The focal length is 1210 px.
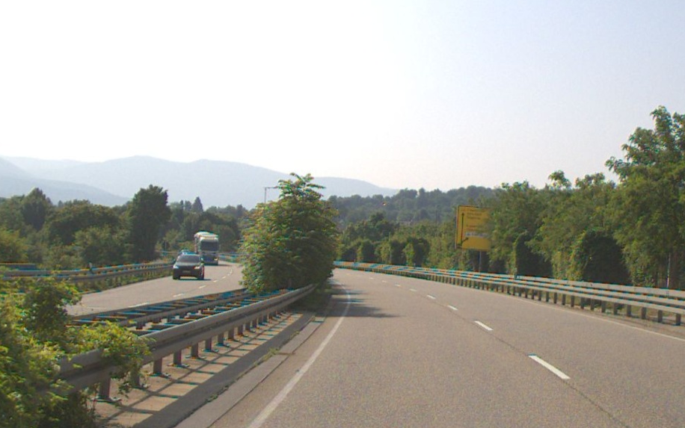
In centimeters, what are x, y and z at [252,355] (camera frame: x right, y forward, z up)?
(-137, 1870, -208)

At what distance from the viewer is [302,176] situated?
38395mm

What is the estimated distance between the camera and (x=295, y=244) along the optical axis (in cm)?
3710

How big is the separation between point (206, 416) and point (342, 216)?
84.6ft

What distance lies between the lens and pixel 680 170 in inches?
1670

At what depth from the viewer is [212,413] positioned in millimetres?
12209

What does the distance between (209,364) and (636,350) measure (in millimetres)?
8020

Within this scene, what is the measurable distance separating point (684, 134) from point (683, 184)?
7.71 feet

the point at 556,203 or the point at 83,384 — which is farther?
the point at 556,203

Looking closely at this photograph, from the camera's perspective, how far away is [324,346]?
852 inches

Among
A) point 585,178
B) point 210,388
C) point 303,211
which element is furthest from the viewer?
point 585,178

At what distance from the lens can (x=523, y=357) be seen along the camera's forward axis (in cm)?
1898

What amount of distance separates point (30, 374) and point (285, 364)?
10.3 metres

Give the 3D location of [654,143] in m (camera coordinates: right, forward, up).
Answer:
(12.19, 46.44, 2.65)

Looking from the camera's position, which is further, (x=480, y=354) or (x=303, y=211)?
(x=303, y=211)

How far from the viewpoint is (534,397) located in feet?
44.7

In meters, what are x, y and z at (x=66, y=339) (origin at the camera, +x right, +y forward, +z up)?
(-2.23, 10.03, -0.97)

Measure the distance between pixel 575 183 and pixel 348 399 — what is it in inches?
2291

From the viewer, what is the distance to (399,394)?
1398cm

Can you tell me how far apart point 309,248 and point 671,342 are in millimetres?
16592

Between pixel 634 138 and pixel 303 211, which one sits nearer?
pixel 303 211

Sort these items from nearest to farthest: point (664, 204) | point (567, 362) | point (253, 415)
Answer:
1. point (253, 415)
2. point (567, 362)
3. point (664, 204)

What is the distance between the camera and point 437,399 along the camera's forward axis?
13.5 meters
